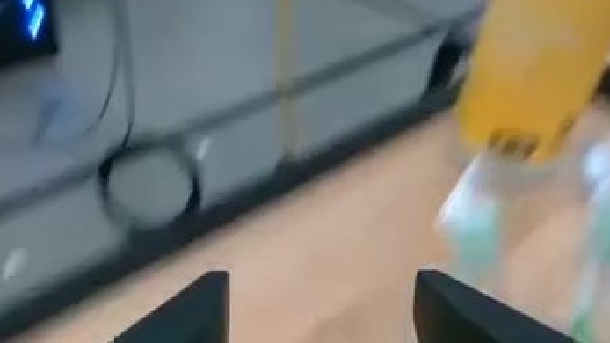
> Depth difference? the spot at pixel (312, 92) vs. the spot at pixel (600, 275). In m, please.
2.06 m
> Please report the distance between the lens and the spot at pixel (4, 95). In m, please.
2.12 m
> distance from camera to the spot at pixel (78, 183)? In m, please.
1.76 m
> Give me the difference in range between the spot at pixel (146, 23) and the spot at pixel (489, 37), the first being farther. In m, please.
2.19 m
